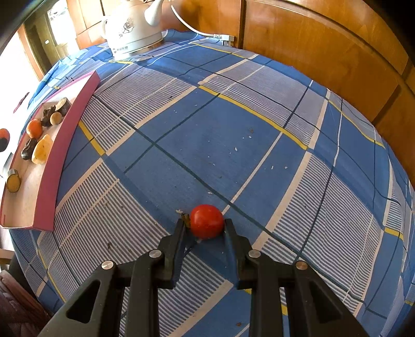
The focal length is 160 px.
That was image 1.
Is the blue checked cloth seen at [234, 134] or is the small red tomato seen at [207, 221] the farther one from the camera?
The blue checked cloth
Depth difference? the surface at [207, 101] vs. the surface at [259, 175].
4.3 cm
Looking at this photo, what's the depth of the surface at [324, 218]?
12.2 cm
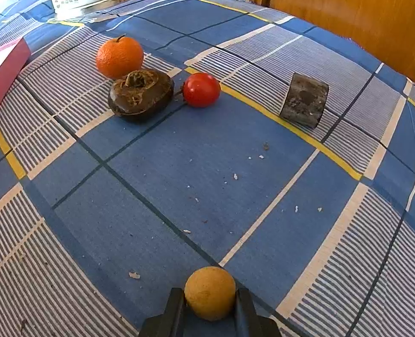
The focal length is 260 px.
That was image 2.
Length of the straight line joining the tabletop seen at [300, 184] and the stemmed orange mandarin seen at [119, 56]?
16.5 cm
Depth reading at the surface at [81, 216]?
13.8 cm
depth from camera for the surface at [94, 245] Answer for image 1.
11.1 cm
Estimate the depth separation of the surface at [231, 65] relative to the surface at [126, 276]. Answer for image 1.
16.8 cm
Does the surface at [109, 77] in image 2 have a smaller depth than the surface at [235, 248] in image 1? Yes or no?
No
